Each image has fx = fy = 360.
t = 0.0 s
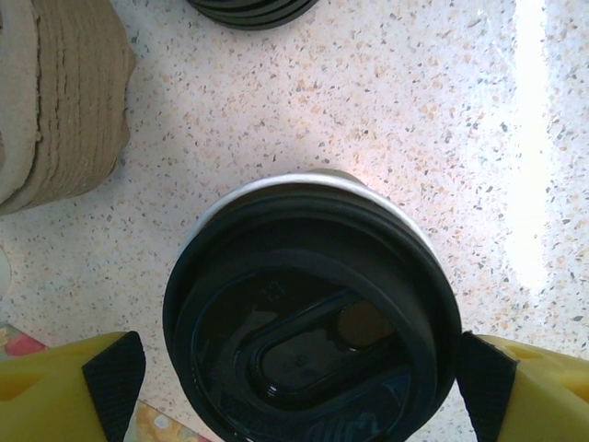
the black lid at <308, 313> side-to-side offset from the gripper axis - 0.2 cm right.
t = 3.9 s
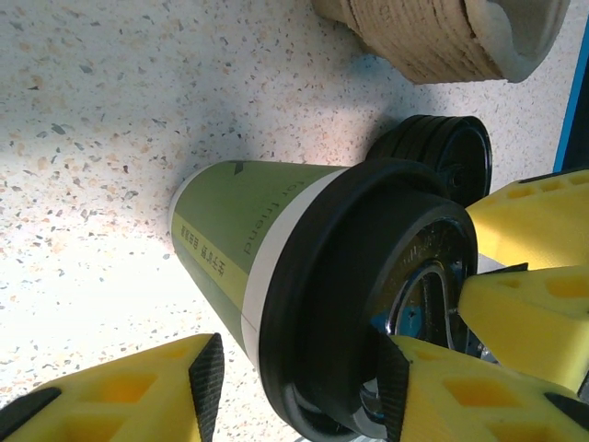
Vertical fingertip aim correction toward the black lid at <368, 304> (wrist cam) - Up.
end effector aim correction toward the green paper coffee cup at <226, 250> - 2.3 cm left, 1.3 cm up.
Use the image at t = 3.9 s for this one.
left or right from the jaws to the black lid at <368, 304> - Right.
